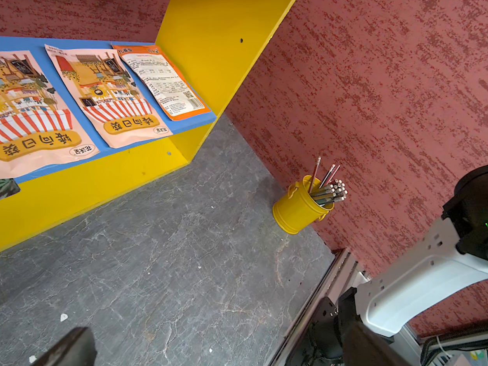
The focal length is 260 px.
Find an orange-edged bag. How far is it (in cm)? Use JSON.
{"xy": [147, 60], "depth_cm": 47.8}
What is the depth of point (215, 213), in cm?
57.2
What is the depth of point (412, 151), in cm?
60.1
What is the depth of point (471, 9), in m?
0.487
